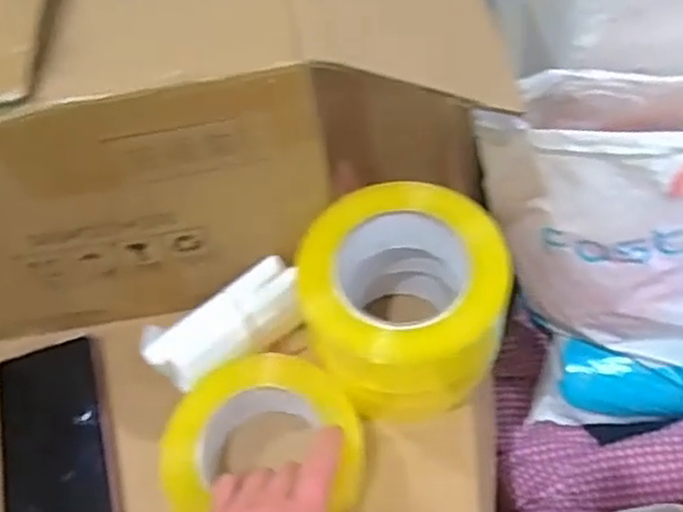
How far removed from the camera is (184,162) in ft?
1.429

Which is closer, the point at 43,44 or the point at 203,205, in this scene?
the point at 43,44

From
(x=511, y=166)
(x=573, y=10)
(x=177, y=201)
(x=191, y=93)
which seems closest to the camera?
(x=191, y=93)

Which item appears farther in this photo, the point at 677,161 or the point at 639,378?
the point at 639,378

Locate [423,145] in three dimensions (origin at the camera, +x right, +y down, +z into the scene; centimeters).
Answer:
(7.2, -9.8, 64.8)

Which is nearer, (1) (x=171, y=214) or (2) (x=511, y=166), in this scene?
(1) (x=171, y=214)

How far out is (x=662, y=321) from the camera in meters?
0.609

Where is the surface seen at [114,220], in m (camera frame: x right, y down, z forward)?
(-0.144, -0.022, 0.469)

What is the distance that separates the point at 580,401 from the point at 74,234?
46.2 cm

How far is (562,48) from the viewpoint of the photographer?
67.0 centimetres

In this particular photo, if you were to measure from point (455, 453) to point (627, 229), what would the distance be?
20.9 cm

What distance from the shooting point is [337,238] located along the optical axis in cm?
44.1

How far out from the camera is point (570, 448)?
0.696m

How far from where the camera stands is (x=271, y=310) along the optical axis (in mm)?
520

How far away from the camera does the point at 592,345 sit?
25.93 inches

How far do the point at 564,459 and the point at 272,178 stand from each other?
39.2 centimetres

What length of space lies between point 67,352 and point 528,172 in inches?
15.95

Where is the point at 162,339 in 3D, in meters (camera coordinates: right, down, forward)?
(-0.121, 0.056, 0.499)

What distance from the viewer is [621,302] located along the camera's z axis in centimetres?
59.4

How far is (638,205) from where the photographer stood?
0.525 metres

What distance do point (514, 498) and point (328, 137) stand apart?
374 millimetres

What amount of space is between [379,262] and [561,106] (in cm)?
28.3

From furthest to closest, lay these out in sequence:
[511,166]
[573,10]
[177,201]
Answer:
[573,10]
[511,166]
[177,201]
